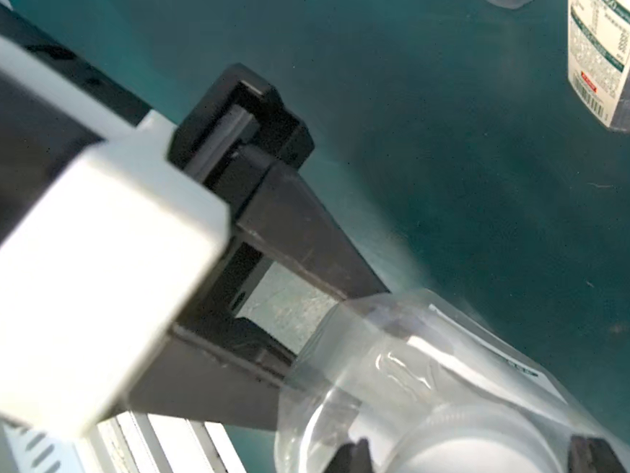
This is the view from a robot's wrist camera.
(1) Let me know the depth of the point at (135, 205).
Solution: 7.2 cm.
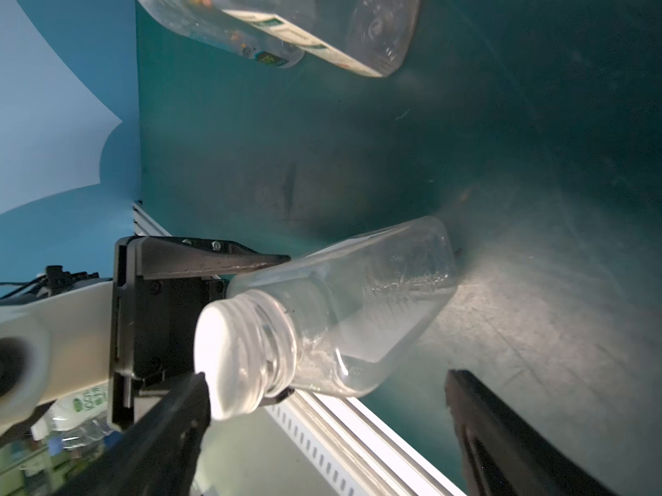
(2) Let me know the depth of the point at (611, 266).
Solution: 15.9 cm.
